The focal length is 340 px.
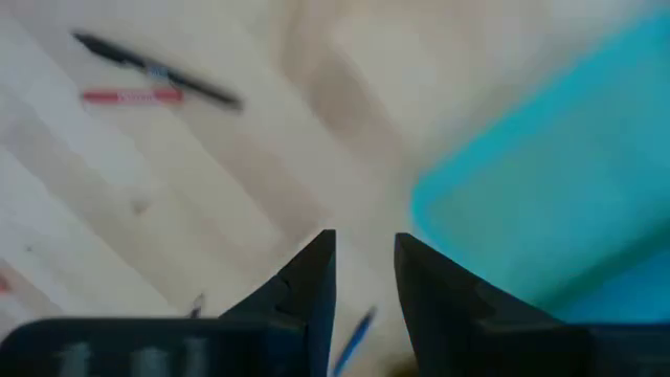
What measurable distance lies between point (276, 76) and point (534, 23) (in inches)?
8.12

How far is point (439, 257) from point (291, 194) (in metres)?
0.23

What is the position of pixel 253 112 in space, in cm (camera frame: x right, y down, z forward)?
(-6.8, -6.2, 28.6)

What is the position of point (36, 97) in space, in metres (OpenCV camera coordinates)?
(-0.256, -0.075, 0.288)

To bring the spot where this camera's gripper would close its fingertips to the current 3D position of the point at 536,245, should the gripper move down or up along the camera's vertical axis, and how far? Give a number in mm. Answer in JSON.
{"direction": "down", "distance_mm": 35}

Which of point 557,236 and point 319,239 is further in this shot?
point 557,236

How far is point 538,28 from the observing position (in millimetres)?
262

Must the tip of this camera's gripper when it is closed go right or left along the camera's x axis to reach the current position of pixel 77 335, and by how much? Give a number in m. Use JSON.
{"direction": "left", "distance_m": 0.037}

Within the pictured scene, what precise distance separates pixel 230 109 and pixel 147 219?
132 millimetres

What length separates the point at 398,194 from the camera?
0.984 ft

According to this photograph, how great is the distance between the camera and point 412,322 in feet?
0.28

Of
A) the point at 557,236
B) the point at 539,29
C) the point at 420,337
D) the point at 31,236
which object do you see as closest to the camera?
the point at 420,337

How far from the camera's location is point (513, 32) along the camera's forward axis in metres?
0.26

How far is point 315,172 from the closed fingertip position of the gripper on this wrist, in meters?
0.19

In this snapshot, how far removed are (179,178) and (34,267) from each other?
18.2 centimetres

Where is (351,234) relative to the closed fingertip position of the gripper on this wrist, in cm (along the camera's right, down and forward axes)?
(0.4, 2.5, 20.2)

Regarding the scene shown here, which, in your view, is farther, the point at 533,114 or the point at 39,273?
the point at 39,273

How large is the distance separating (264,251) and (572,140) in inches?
11.20

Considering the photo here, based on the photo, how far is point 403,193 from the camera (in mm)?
300

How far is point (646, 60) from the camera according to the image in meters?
0.26

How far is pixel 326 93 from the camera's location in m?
0.28

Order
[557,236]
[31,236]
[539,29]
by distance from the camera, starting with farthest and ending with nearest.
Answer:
[31,236] > [557,236] > [539,29]

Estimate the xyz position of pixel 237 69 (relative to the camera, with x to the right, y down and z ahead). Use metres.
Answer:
(-0.080, -0.095, 0.277)

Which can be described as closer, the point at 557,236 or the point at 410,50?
the point at 410,50

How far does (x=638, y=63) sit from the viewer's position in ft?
0.87

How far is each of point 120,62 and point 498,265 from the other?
0.37 meters

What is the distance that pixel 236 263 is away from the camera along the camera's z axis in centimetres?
32.3
